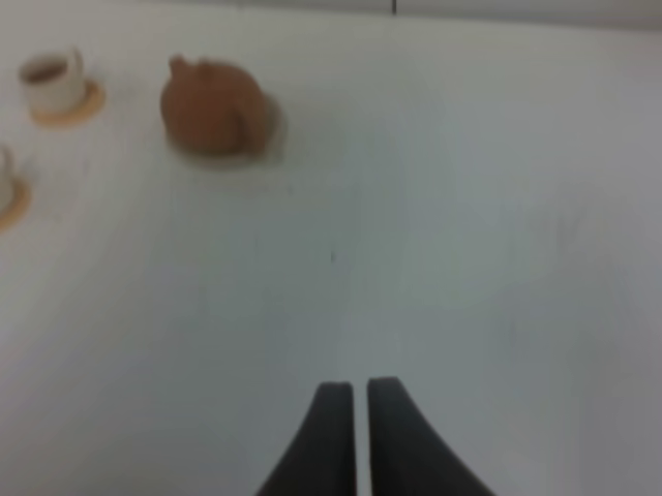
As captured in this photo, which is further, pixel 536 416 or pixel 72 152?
pixel 72 152

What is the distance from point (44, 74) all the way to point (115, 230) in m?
0.205

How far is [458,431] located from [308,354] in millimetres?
113

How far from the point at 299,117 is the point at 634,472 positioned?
0.414m

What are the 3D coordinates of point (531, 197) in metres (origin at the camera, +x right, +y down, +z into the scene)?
(0.168, -0.043, 0.538)

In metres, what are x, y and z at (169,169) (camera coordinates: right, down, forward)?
(-0.149, -0.072, 0.575)

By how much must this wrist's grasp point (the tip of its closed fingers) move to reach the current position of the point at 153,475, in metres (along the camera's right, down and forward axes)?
(-0.114, 0.111, 0.275)

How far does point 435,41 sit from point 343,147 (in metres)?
0.199

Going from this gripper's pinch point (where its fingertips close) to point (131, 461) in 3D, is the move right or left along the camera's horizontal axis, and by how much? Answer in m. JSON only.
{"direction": "left", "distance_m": 0.130}

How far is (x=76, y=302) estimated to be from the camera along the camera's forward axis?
0.484m

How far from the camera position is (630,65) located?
25.69 inches

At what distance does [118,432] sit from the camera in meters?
0.414

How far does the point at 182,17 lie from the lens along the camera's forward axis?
748 millimetres

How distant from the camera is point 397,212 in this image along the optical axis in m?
0.532

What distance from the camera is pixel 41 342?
46.0 centimetres

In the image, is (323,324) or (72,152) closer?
(323,324)

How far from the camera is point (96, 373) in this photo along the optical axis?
44.1cm

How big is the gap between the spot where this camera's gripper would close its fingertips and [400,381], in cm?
31.8

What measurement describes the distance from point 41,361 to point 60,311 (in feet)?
0.146

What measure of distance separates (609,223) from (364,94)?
0.266m

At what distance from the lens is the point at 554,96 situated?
0.624 metres

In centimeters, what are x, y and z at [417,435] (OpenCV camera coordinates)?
(1.2, 2.8, 9.3)

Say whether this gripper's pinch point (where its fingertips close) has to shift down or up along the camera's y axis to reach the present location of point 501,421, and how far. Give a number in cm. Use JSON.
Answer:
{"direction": "down", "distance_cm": 8.2}

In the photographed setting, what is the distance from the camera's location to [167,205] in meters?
0.548
